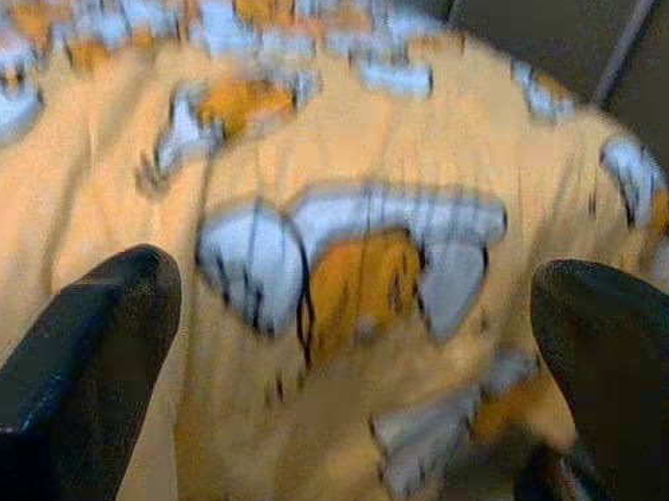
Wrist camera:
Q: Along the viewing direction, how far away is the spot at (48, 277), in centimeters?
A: 37.4
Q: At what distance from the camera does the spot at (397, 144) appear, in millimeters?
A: 569
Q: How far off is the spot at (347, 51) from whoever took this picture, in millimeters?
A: 771
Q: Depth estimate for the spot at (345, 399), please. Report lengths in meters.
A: 0.545
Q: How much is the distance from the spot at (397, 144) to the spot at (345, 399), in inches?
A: 10.4
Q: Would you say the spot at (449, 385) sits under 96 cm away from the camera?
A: Yes
